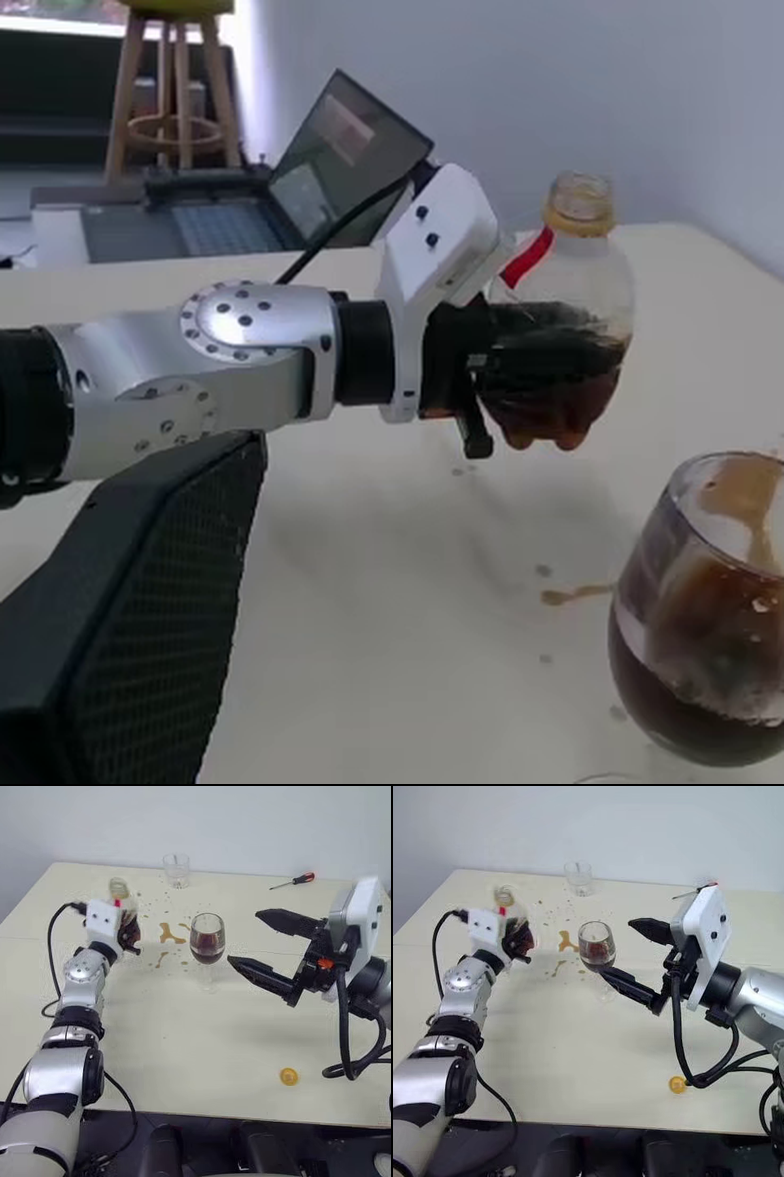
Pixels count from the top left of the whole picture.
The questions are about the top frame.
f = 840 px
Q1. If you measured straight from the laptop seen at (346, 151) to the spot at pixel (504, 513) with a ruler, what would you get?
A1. about 26.7 in

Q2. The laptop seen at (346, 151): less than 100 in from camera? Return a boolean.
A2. true

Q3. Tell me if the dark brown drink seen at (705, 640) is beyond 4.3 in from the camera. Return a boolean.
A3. true

